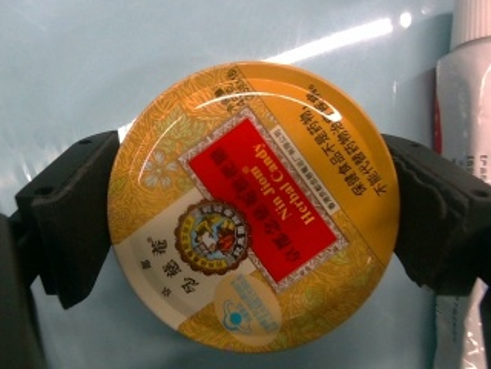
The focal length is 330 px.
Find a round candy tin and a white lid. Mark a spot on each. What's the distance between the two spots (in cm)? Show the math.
Round candy tin: at (252, 203), depth ~ 7.4 cm
White lid: at (485, 19), depth ~ 8.8 cm
Gap in the image plane ~ 7.9 cm
Depth gap = 8.8 - 7.4 = 1.4 cm
Total distance = sqrt(gap in the image plane**2 + depth gap**2) = sqrt(7.9**2 + 1.4**2) = 8.0 cm
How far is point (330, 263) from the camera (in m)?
0.074
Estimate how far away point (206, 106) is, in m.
0.073
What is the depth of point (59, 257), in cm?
6.6
